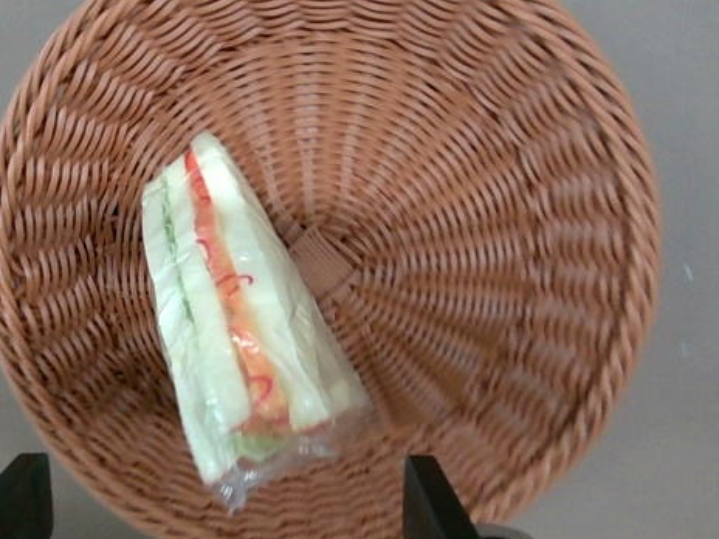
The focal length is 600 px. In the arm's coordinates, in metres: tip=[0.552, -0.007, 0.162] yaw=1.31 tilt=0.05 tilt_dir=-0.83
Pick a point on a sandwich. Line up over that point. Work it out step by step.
Sandwich: pixel (242, 318)
Where the gripper would land: (241, 414)
Offset right in the picture ≈ -0.001 m
Offset up in the picture ≈ 0.026 m
Picture right, in the arm's axes = (cos(yaw), sin(yaw)) = (cos(1.31), sin(1.31)) = (0.258, 0.966)
Picture up, in the arm's axes = (-sin(yaw), cos(yaw)) = (-0.966, 0.258)
Move = offset right × picture right + offset up × picture up = -0.001 × (0.258, 0.966) + 0.026 × (-0.966, 0.258) = (-0.025, 0.006) m
New position = tip + move = (0.552, -0.007) + (-0.025, 0.006) = (0.527, -0.001) m
Length of the move = √((-0.025)² + 0.006²) = 0.026 m
Already lined up (within 0.02 m)? 0.026 ≥ 0.02, so no
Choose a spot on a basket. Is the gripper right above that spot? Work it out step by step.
Basket: pixel (473, 202)
Where the gripper would land: (241, 414)
Offset right in the picture ≈ 0.104 m
Offset up in the picture ≈ 0.057 m
Picture right, in the arm's axes = (cos(yaw), sin(yaw)) = (cos(1.31), sin(1.31)) = (0.258, 0.966)
Picture up, in the arm's axes = (-sin(yaw), cos(yaw)) = (-0.966, 0.258)
Move = offset right × picture right + offset up × picture up = 0.104 × (0.258, 0.966) + 0.057 × (-0.966, 0.258) = (-0.028, 0.115) m
New position = tip + move = (0.552, -0.007) + (-0.028, 0.115) = (0.524, 0.108) m
Length of the move = √((-0.028)² + 0.115²) = 0.118 m
Lined up (within 0.02 m)? 0.118 ≥ 0.02, so no
